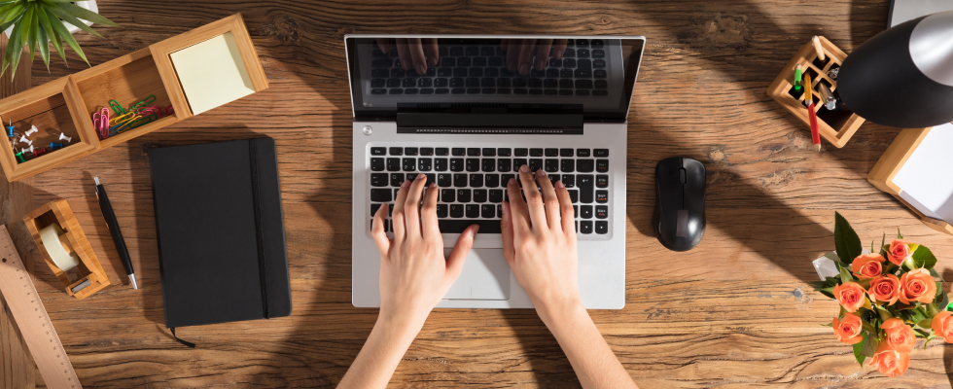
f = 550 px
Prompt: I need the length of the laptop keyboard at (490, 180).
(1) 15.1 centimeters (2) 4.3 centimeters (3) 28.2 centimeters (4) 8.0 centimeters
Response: 3

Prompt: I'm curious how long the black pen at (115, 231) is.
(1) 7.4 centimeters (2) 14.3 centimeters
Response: 2

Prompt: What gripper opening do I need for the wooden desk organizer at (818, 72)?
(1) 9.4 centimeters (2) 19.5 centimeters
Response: 1

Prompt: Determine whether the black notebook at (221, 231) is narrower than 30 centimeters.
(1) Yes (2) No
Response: 1

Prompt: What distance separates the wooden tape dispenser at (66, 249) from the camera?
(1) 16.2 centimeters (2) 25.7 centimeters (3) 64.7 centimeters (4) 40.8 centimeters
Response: 3

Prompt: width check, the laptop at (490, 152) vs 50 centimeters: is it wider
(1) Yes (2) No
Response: 2

